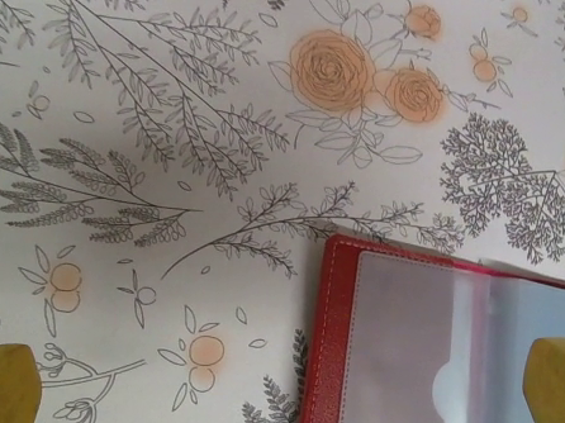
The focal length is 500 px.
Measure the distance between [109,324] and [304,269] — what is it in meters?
0.077

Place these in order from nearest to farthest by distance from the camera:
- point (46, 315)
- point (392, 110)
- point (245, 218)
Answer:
1. point (46, 315)
2. point (245, 218)
3. point (392, 110)

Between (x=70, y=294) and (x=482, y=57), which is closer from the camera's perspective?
(x=70, y=294)

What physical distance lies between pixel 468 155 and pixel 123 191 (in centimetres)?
15.4

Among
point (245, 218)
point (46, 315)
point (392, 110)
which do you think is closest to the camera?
point (46, 315)

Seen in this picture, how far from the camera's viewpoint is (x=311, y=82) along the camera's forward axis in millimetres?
216

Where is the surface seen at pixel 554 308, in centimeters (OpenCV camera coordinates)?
(11.4, 4.0, 21.0)

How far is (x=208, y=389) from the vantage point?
0.185m

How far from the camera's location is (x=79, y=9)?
0.642 ft

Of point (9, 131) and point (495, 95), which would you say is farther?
point (495, 95)

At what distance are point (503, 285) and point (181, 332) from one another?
0.436 feet

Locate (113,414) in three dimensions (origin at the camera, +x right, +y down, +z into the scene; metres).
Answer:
(-0.060, 0.071, 0.176)

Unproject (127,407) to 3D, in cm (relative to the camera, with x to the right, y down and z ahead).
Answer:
(-5.5, 6.9, 17.7)

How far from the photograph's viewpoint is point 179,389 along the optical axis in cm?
18.2

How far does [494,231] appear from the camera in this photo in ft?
0.741

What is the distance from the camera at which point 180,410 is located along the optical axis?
0.595 feet

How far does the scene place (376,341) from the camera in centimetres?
19.7

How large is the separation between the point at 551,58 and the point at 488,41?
0.037 metres

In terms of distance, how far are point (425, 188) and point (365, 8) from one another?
0.090m

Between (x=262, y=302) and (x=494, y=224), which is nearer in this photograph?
(x=262, y=302)

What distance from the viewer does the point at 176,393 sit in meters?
0.182

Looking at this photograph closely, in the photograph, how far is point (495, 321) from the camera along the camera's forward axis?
0.209 metres
